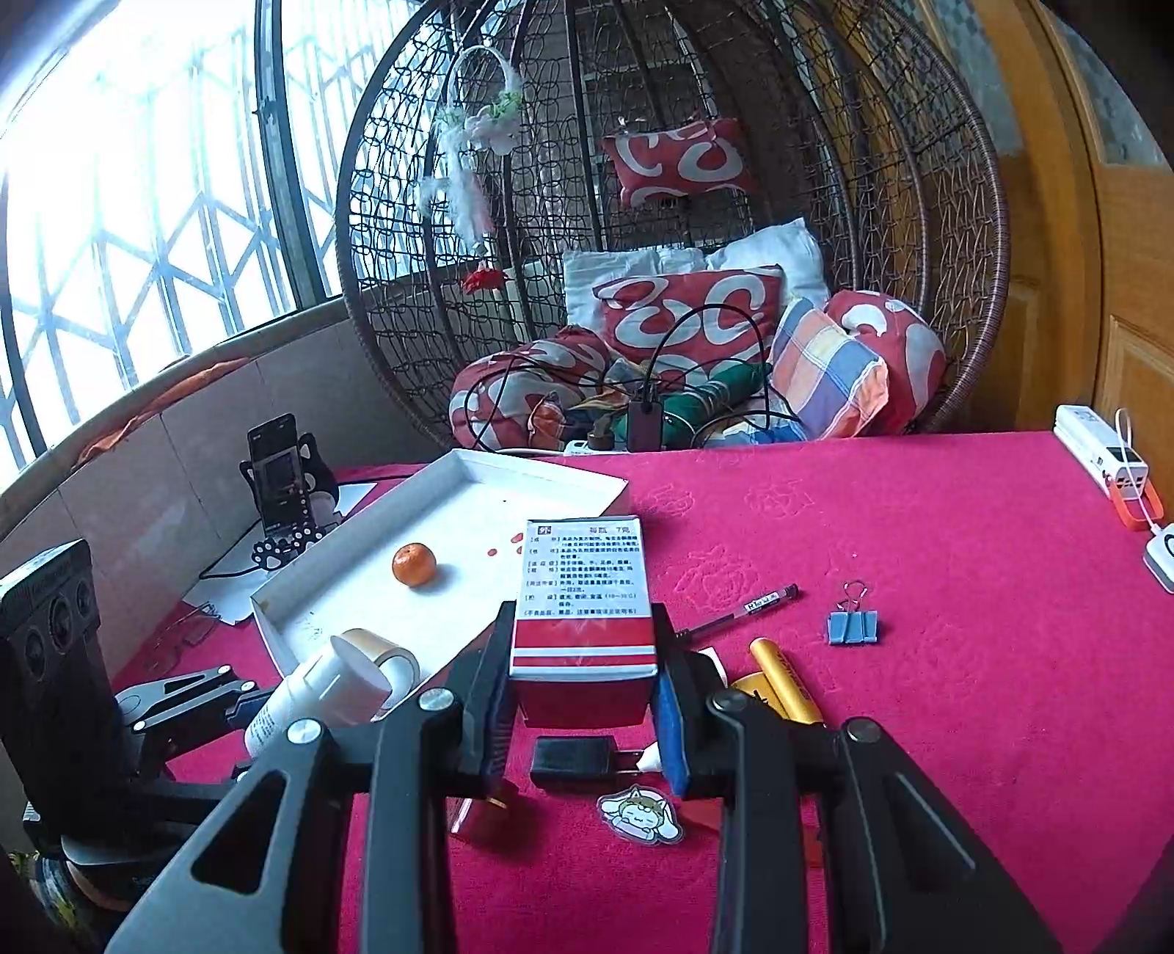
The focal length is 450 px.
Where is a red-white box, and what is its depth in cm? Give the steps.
Location: (585, 647)
Edges: (515, 624), (652, 621)
Size in pixels = sqrt((652 - 515)^2 + (624 - 621)^2) = 137 px
Real size: about 3.1 cm
Depth = focal length * real size / size in pixels = 450 * 3.1 / 137 = 10.2 cm
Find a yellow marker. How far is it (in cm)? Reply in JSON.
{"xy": [784, 680], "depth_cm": 21.1}
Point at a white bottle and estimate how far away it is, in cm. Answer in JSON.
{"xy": [336, 687], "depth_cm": 12.6}
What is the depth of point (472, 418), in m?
0.585
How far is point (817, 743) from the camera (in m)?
0.066
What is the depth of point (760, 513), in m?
0.367
